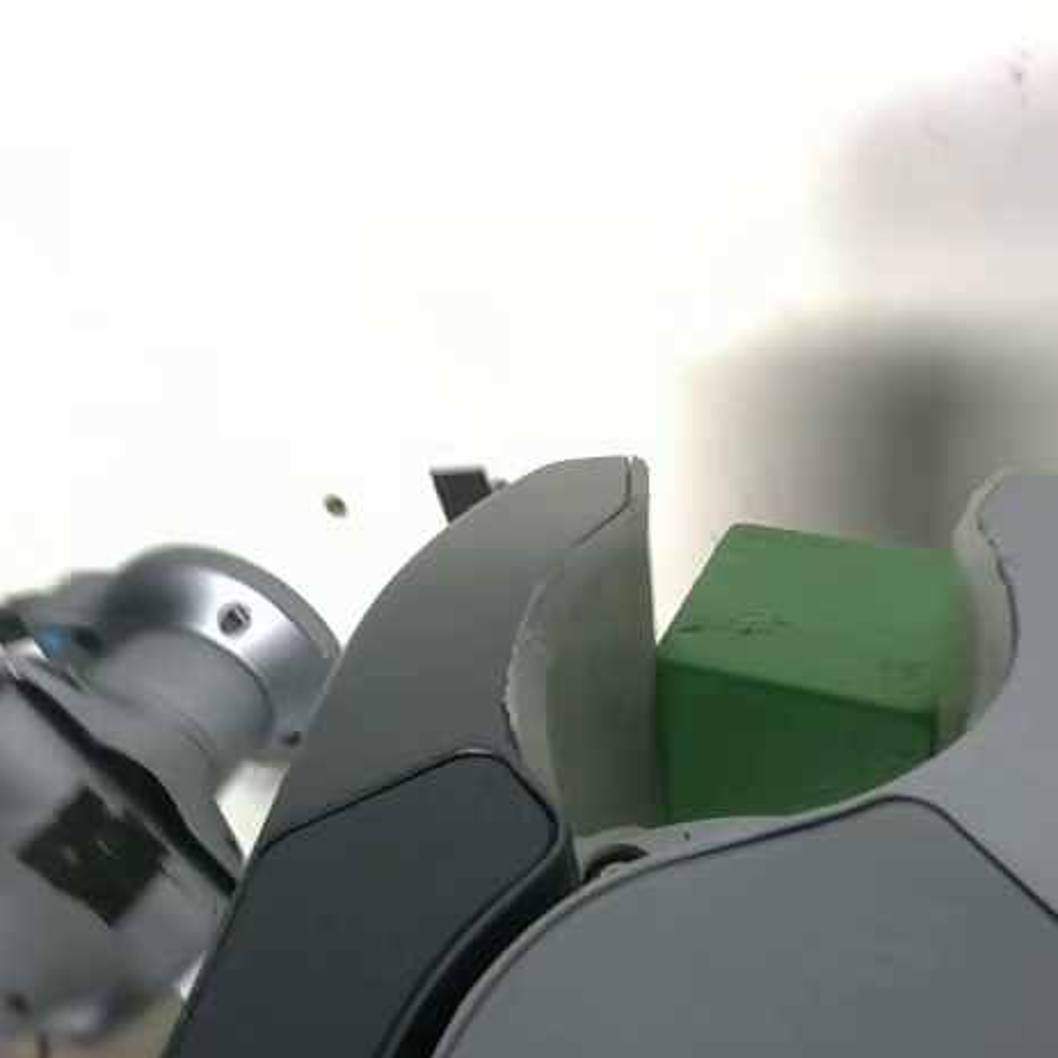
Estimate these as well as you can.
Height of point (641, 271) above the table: 0.000 meters
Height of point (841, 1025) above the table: 0.216 meters
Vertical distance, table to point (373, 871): 0.207 meters
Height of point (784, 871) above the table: 0.206 meters
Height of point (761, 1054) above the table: 0.218 meters
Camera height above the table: 0.245 meters
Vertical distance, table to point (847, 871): 0.206 meters
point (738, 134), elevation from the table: 0.000 meters
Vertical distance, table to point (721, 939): 0.212 meters
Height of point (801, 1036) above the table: 0.217 meters
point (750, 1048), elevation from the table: 0.218 meters
